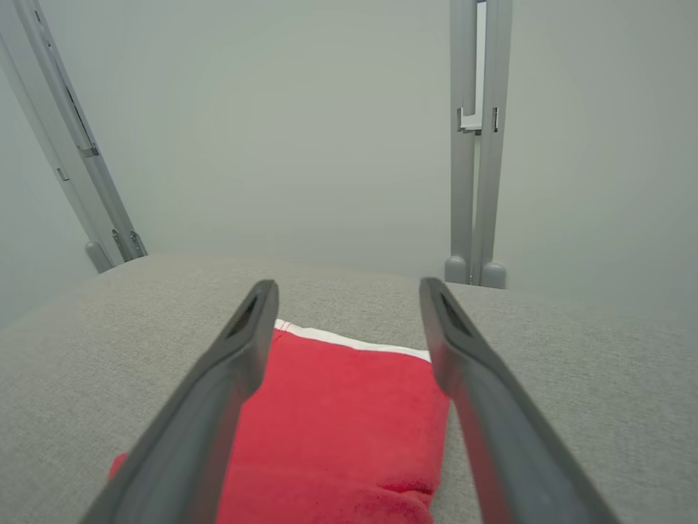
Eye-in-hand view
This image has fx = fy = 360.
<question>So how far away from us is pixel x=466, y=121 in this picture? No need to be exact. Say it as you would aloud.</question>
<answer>fifty-six centimetres</answer>
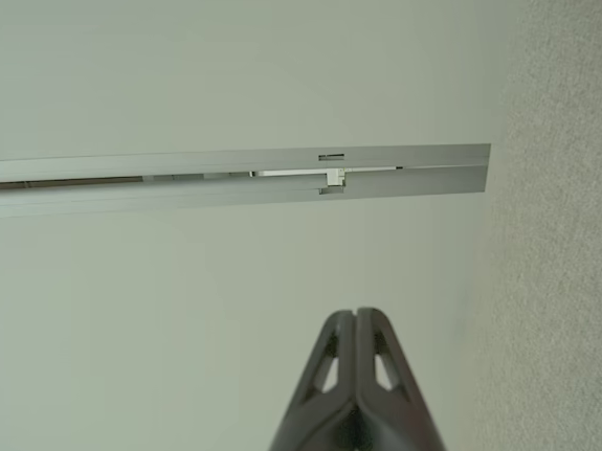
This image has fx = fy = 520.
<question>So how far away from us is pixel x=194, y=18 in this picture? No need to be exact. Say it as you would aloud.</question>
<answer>sixty-five centimetres</answer>
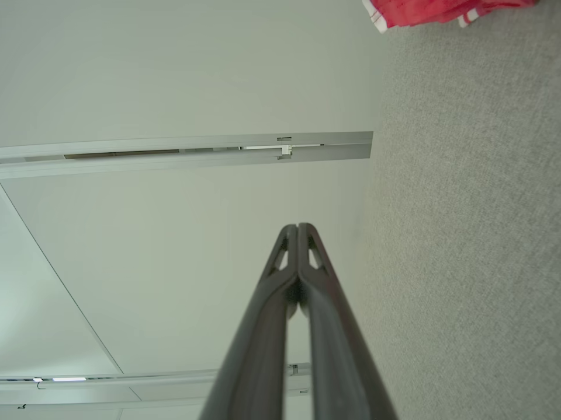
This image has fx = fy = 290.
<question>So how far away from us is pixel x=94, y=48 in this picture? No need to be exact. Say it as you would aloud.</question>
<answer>fifty-nine centimetres</answer>
